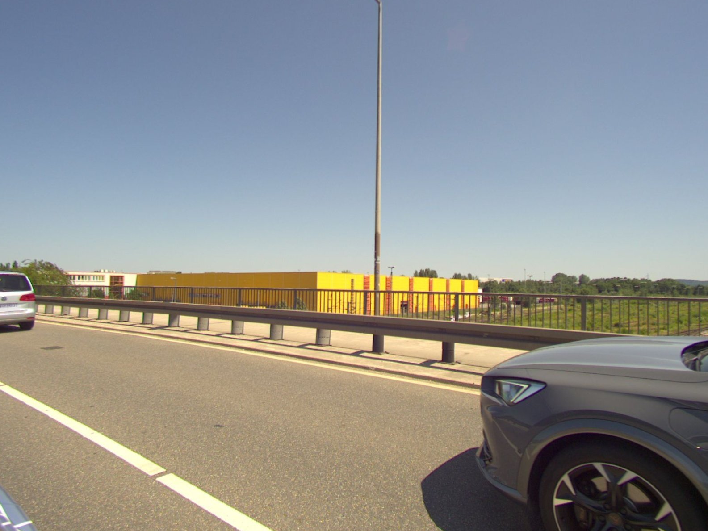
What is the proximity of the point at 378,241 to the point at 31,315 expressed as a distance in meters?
9.08

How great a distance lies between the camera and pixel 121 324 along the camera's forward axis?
13139 mm

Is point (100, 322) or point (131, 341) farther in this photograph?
point (100, 322)

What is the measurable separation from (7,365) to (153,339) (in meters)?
3.33

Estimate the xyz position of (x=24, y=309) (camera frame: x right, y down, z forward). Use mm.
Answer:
(-8354, 1072, 11068)

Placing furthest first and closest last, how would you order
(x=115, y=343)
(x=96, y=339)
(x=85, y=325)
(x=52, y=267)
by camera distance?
(x=52, y=267) > (x=85, y=325) > (x=96, y=339) > (x=115, y=343)

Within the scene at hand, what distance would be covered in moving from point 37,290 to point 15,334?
1.30 metres

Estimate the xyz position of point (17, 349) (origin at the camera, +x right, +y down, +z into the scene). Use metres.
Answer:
(-7.03, 1.70, 9.12)

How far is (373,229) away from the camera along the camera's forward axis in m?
11.3

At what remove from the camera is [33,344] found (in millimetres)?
9723

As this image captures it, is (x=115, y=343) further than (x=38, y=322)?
No

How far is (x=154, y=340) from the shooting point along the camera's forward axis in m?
10.2

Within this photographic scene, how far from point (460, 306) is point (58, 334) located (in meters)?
10.4

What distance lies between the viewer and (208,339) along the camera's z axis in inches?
390

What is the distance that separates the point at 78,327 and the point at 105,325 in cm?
78

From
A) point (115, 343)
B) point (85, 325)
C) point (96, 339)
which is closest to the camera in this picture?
point (115, 343)

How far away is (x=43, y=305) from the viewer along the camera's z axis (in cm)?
1144

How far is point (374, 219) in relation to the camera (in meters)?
11.5

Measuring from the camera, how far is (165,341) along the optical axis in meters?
10.1

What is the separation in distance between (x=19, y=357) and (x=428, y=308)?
817 cm

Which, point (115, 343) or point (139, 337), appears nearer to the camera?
point (115, 343)

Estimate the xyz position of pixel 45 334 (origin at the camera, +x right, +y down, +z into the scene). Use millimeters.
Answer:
(-8312, 1799, 11797)

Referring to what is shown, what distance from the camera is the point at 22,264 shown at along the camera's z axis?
62.7 meters
